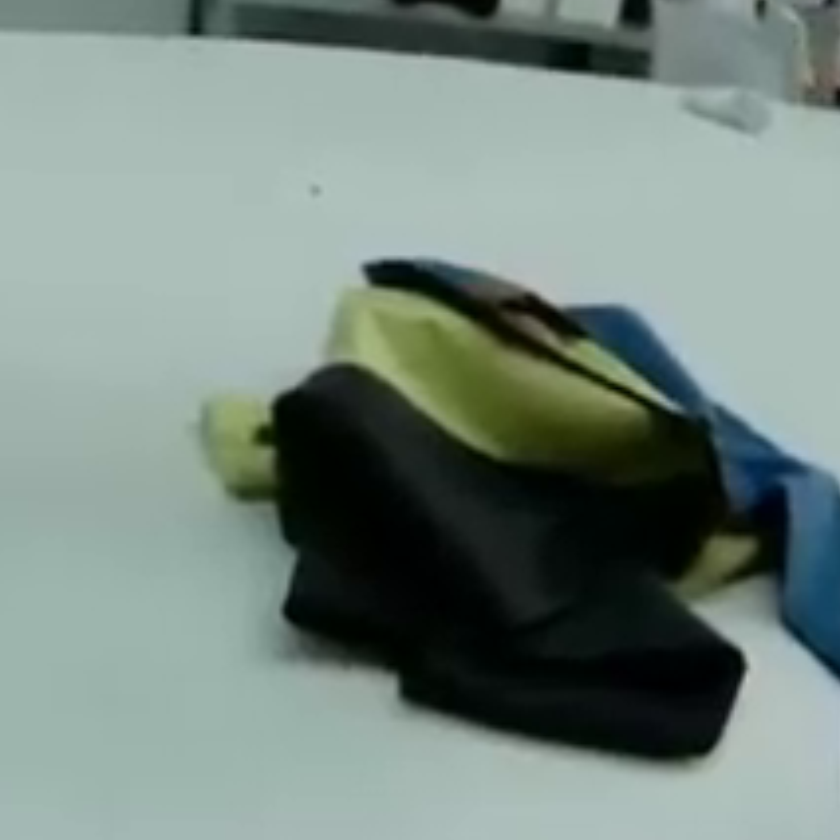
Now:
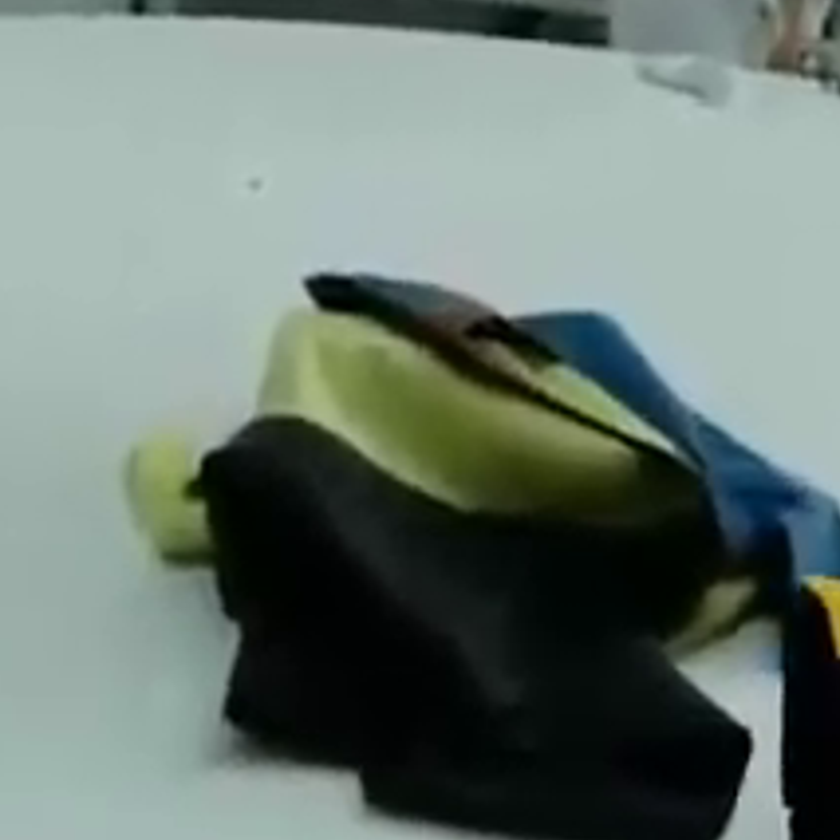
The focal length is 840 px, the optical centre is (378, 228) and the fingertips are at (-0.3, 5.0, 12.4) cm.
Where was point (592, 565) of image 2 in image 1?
[609, 511]
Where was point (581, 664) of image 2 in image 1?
[597, 595]
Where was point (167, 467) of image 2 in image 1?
[238, 419]
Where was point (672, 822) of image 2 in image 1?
[673, 731]
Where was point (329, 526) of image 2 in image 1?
[384, 462]
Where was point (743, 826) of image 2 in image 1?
[736, 741]
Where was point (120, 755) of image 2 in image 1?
[184, 653]
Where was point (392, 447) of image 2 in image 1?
[439, 400]
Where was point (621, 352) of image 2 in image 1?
[644, 339]
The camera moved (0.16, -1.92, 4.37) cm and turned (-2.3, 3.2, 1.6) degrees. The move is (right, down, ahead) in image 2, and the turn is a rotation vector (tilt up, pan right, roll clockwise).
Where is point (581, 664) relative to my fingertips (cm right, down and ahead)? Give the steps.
Match in image 1: (597, 595)
Lens distortion: too large to triangulate
Depth ~ 22.2 cm
Right of the camera ~ 6.1 cm
Down from the camera ~ 13.1 cm
From the fingertips = (right, down, depth) - fingertips = (6.1, 13.1, 22.2) - (-0.3, 5.0, 12.4) = (6.4, 8.1, 9.8) cm
Would closing now pinch that exact spot? no
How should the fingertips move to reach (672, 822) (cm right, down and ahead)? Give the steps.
Match in image 1: (673, 731)
Lens distortion: too large to triangulate
Depth ~ 17.4 cm
Right of the camera ~ 7.9 cm
Down from the camera ~ 16.0 cm
From the fingertips = (right, down, depth) - fingertips = (7.9, 16.0, 17.4) - (-0.3, 5.0, 12.4) = (8.2, 11.0, 5.0) cm
Would closing now pinch that exact spot? no
